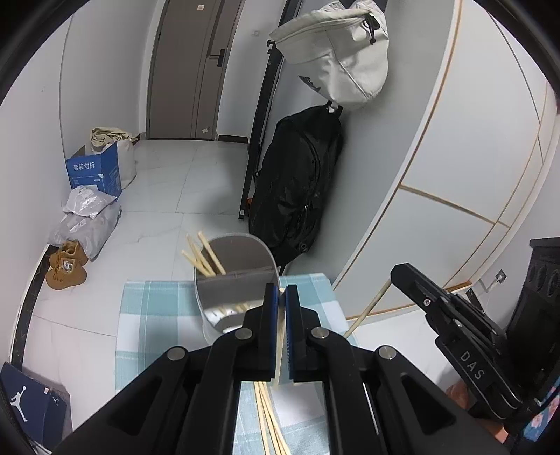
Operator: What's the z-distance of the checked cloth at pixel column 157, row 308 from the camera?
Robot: 0.340 m
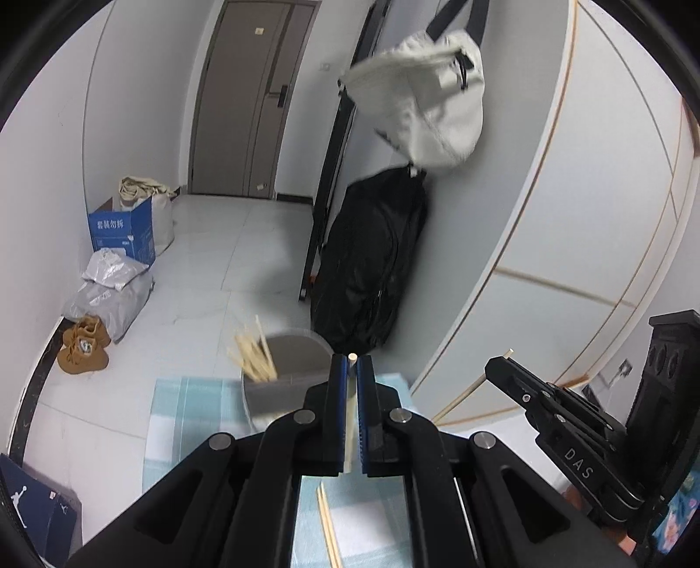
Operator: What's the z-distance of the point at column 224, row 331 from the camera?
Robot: 1.014 m
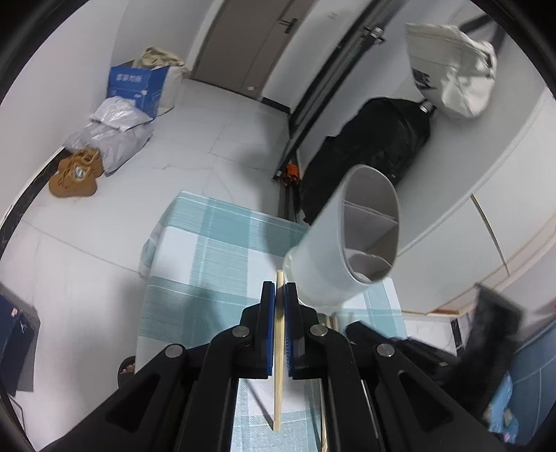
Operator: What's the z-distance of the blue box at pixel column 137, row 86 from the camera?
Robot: 0.716 m
